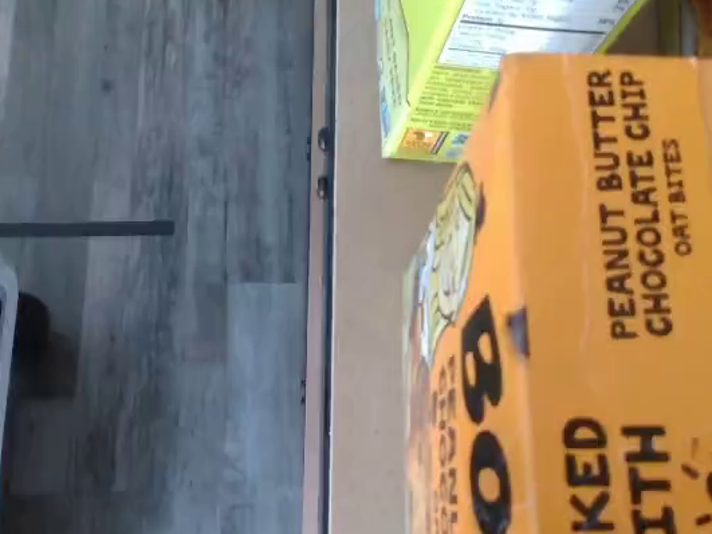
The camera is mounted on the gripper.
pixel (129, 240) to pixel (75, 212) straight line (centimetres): 7.7
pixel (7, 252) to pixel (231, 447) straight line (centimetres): 36.7
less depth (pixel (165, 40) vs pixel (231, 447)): pixel (231, 447)
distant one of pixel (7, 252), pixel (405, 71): pixel (7, 252)
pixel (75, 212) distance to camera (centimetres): 102.7
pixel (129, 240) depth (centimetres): 101.9
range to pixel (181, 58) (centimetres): 109.5
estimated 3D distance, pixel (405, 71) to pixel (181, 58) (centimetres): 91.1
